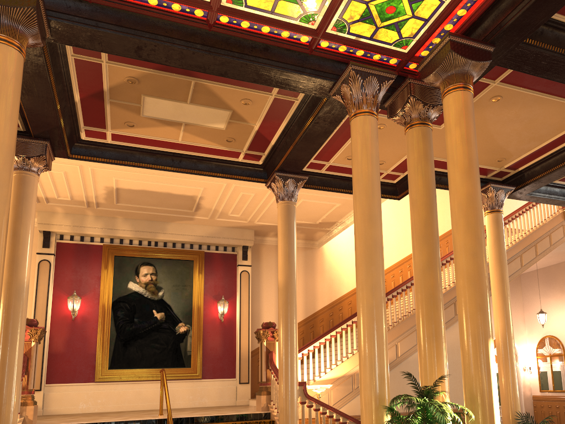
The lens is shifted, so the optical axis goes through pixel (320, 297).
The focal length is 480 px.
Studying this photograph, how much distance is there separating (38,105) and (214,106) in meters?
2.36

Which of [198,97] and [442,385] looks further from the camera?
[198,97]

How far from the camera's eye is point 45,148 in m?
7.39

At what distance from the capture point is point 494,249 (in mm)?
9676

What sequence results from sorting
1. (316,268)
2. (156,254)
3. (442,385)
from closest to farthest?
1. (442,385)
2. (156,254)
3. (316,268)

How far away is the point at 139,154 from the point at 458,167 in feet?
18.8

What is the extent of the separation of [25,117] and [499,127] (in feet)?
24.7

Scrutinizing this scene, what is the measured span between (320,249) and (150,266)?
5.02m

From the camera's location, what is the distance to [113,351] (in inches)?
468

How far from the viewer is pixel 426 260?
5996 mm

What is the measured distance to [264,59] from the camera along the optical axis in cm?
587

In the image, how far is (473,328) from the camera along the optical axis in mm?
5091

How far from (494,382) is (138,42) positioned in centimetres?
545

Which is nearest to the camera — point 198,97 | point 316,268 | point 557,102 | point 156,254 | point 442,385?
point 442,385

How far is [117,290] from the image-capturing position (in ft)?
39.9

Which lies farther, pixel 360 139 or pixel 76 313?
pixel 76 313

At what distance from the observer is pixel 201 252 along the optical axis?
42.9 feet

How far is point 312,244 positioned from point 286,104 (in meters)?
7.56

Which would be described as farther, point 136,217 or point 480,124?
point 136,217

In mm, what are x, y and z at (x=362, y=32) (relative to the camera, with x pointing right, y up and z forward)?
(467, 3188, 5770)

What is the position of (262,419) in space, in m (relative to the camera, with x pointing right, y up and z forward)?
(-1.06, -2.33, 9.17)

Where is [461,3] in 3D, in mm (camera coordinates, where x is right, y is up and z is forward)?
(1539, 3296, 5382)

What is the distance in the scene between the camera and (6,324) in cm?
691
